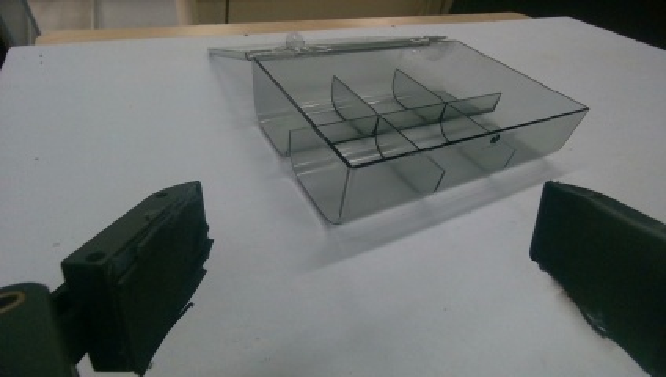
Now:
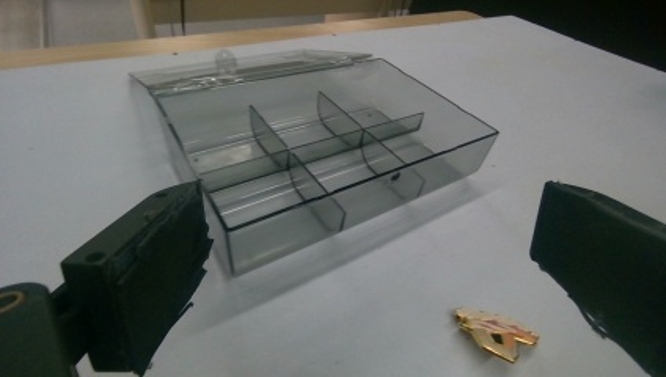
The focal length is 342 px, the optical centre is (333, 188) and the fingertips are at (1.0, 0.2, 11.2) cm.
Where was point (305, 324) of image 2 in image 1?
[408, 273]
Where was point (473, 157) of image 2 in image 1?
[560, 133]
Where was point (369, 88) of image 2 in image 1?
[444, 70]
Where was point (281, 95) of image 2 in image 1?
[362, 69]
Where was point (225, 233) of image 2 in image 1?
[347, 170]
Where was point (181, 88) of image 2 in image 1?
[278, 52]
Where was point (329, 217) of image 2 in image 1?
[419, 179]
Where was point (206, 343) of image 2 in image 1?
[316, 281]
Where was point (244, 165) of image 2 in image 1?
[337, 126]
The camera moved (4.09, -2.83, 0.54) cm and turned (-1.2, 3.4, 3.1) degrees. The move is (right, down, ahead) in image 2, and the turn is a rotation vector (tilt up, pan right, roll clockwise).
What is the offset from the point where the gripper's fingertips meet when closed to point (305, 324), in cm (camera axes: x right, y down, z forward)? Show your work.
In image 1: (408, 273)
Lens distortion: small
With the camera's turn undone = (408, 273) rotated by (1.2, -3.4, -3.1) degrees = (391, 261)
Parallax in x = 391 - 305 = 86 px
Pixels from centre = 391 - 333 = 58 px
Depth = (focal length * move right - pixels from centre * move ahead) / parallax = (342 * 4.09 - 58 * 0.54) / 86 = (1398.78 - 31.32) / 86 = 1367.46 / 86 = 15.9 cm
Right of the camera = (x - centre x) * depth / focal length = (305 - 333) * 15.9 / 342 = -1.3 cm
Down from the camera = (y - centre y) * depth / focal length = (324 - 188) * 15.9 / 342 = 6.3 cm
Offset = (right, down, depth) - fingertips = (-1.3, 6.3, 15.9) - (1.0, 0.2, 11.2) = (-2.3, 6.1, 4.7) cm
Between the fingers? no
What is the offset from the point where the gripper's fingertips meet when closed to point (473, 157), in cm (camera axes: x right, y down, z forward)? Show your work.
In image 1: (560, 133)
Lens distortion: small
With the camera's turn undone = (560, 133) rotated by (1.2, -3.4, -3.1) degrees = (529, 116)
Parallax in x = 529 - 473 = 56 px
Pixels from centre = 529 - 333 = 196 px
Depth = (focal length * move right - pixels from centre * move ahead) / parallax = (342 * 4.09 - 196 * 0.54) / 56 = (1398.78 - 105.84) / 56 = 1292.94 / 56 = 23.1 cm
Right of the camera = (x - centre x) * depth / focal length = (473 - 333) * 23.1 / 342 = 9.5 cm
Down from the camera = (y - centre y) * depth / focal length = (157 - 188) * 23.1 / 342 = -2.1 cm
Offset = (right, down, depth) - fingertips = (9.5, -2.1, 23.1) - (1.0, 0.2, 11.2) = (8.5, -2.3, 11.9) cm
Between the fingers? no
